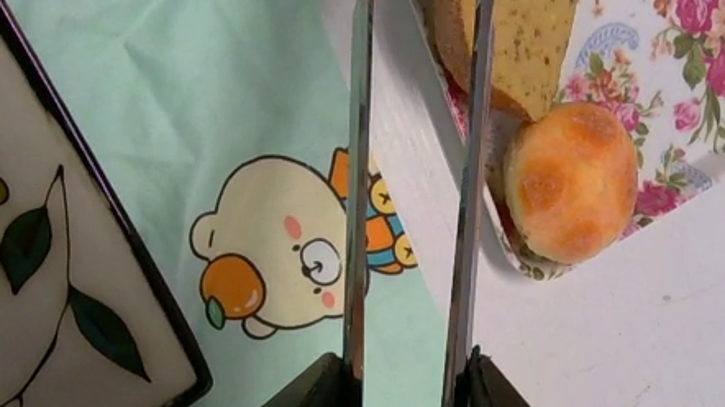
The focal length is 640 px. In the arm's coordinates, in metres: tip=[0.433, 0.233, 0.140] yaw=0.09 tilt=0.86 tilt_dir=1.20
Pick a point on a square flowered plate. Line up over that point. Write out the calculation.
Square flowered plate: pixel (54, 348)
Spot straight below the gripper: (279, 299)
Error right in the picture ~ -0.078 m
Error up in the picture ~ -0.010 m
Picture right, in the arm's axes = (cos(yaw), sin(yaw)) = (cos(0.09), sin(0.09)) = (0.996, 0.090)
Picture up, in the arm's axes = (-sin(yaw), cos(yaw)) = (-0.090, 0.996)
Move = error right * picture right + error up * picture up = -0.078 * (0.996, 0.090) + (-0.010) * (-0.090, 0.996) = (-0.077, -0.017) m
Target = tip + move = (0.433, 0.233) + (-0.077, -0.017) = (0.356, 0.216) m
Distance to move = sqrt((-0.077)**2 + (-0.017)**2) = 0.079 m
Lined up before moving (within 0.02 m)? 0.079 >= 0.02, so no
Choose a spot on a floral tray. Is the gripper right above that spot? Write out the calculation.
Floral tray: pixel (688, 36)
Spot straight below the gripper: (279, 299)
Error right in the picture ~ 0.206 m
Error up in the picture ~ 0.122 m
Picture right, in the arm's axes = (cos(yaw), sin(yaw)) = (cos(0.09), sin(0.09)) = (0.996, 0.090)
Picture up, in the arm's axes = (-sin(yaw), cos(yaw)) = (-0.090, 0.996)
Move = error right * picture right + error up * picture up = 0.206 * (0.996, 0.090) + 0.122 * (-0.090, 0.996) = (0.194, 0.140) m
Target = tip + move = (0.433, 0.233) + (0.194, 0.140) = (0.627, 0.373) m
Distance to move = sqrt(0.194**2 + 0.140**2) = 0.239 m
Lined up (within 0.02 m)? 0.239 >= 0.02, so no
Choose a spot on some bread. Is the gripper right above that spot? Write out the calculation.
Bread: pixel (571, 173)
Spot straight below the gripper: (279, 299)
Error right in the picture ~ 0.111 m
Error up in the picture ~ 0.050 m
Picture right, in the arm's axes = (cos(yaw), sin(yaw)) = (cos(0.09), sin(0.09)) = (0.996, 0.090)
Picture up, in the arm's axes = (-sin(yaw), cos(yaw)) = (-0.090, 0.996)
Move = error right * picture right + error up * picture up = 0.111 * (0.996, 0.090) + 0.050 * (-0.090, 0.996) = (0.106, 0.060) m
Target = tip + move = (0.433, 0.233) + (0.106, 0.060) = (0.539, 0.293) m
Distance to move = sqrt(0.106**2 + 0.060**2) = 0.122 m
Lined up (within 0.02 m)? 0.122 >= 0.02, so no
